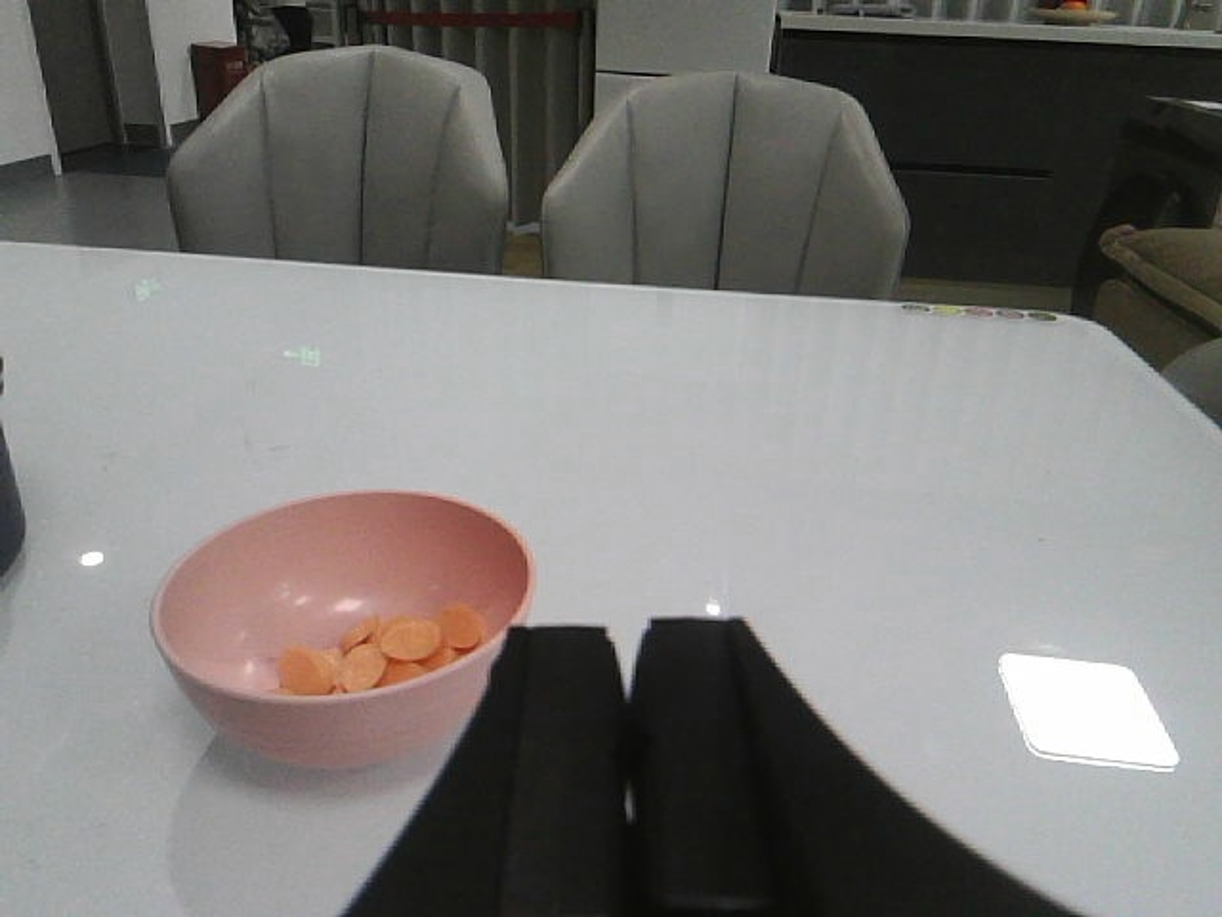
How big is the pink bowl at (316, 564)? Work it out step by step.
Real size ~ 12.6 cm
Edge pixels: (184, 690), (529, 556)
Apparent size = sqrt((529 - 184)**2 + (690 - 556)**2) = 370 px
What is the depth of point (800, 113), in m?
1.214
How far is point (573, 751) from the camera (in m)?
0.091
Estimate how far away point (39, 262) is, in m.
0.897
